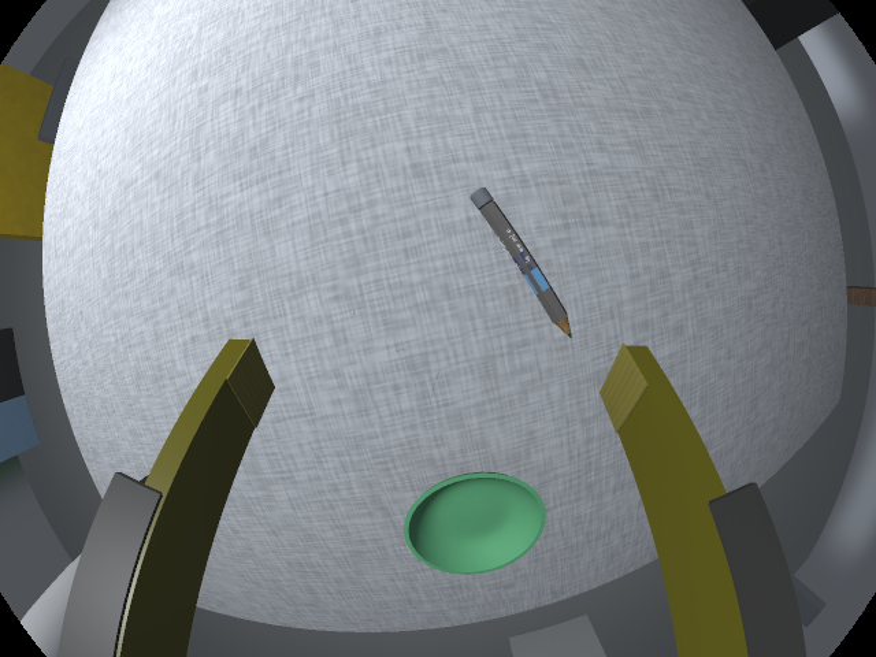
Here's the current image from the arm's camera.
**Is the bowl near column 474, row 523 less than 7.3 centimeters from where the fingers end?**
No.

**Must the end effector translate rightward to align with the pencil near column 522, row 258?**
Yes.

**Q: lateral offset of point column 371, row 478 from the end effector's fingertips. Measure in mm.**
43 millimeters left.

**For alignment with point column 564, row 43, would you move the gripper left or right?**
Right.

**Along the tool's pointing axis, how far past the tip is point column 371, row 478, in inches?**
1.1 inches.

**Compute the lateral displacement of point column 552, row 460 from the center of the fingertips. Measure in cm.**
7.5 centimeters right.

